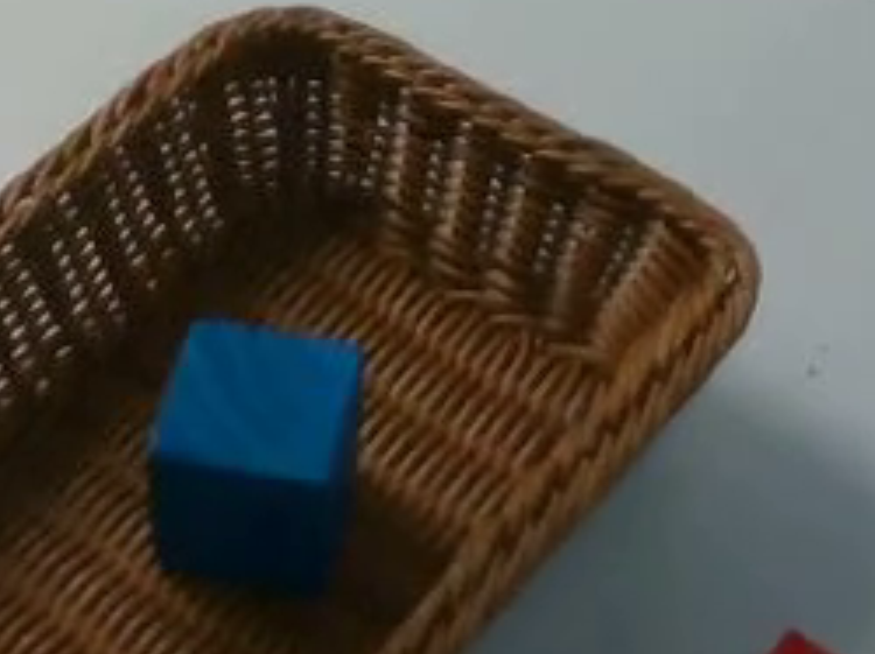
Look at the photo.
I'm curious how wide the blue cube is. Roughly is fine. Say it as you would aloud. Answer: Five centimetres
